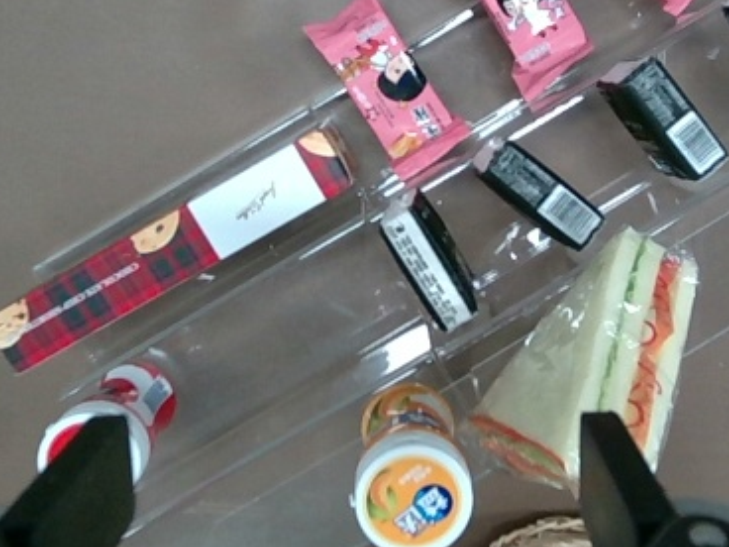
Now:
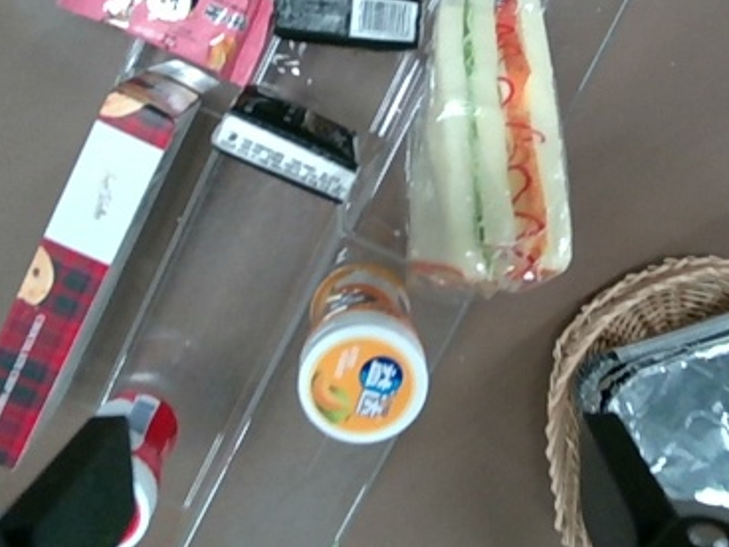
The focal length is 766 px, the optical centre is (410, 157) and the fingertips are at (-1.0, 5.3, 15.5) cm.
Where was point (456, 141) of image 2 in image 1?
[599, 354]
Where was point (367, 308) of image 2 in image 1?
[445, 437]
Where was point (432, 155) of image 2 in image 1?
[570, 350]
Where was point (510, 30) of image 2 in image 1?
[665, 286]
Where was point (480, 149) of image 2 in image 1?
[615, 371]
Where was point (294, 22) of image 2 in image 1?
[503, 175]
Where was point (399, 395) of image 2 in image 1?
[436, 526]
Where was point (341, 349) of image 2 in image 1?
[417, 463]
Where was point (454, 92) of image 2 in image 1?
[611, 312]
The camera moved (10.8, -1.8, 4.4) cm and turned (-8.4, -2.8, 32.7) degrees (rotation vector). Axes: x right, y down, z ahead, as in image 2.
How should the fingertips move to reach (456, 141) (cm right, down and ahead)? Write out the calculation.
In image 1: (599, 354)
Lens distortion: small
Without the rotation = (599, 354) rotated by (8.4, 2.8, -32.7) degrees = (680, 103)
Parallax in x = 680 - 456 = 224 px
Pixels from centre = 680 - 410 = 270 px
Depth = (focal length · move right - pixels from centre · move ahead) / parallax = (766 · 10.8 - 270 · 4.4) / 224 = (8272.8 - 1188) / 224 = 7084.8 / 224 = 31.6 cm
Right of the camera = (x - centre x) · depth / focal length = (456 - 410) · 31.6 / 766 = 1.9 cm
Down from the camera = (y - centre y) · depth / focal length = (141 - 157) · 31.6 / 766 = -0.7 cm
Offset = (right, down, depth) - fingertips = (1.9, -0.7, 31.6) - (-1.0, 5.3, 15.5) = (2.9, -6.0, 16.1) cm
If I closed now, would that point be between the fingertips? no
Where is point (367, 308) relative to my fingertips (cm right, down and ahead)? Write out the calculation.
In image 1: (445, 437)
Lens distortion: small
Without the rotation = (445, 437) rotated by (8.4, 2.8, -32.7) degrees = (590, 252)
Parallax in x = 590 - 367 = 223 px
Pixels from centre = 590 - 410 = 180 px
Depth = (focal length · move right - pixels from centre · move ahead) / parallax = (766 · 10.8 - 180 · 4.4) / 223 = (8272.8 - 792) / 223 = 7480.8 / 223 = 33.5 cm
Right of the camera = (x - centre x) · depth / focal length = (367 - 410) · 33.5 / 766 = -1.9 cm
Down from the camera = (y - centre y) · depth / focal length = (308 - 157) · 33.5 / 766 = 6.6 cm
Offset = (right, down, depth) - fingertips = (-1.9, 6.6, 33.5) - (-1.0, 5.3, 15.5) = (-0.9, 1.3, 18.0) cm
If I closed now, would that point be between the fingertips? no
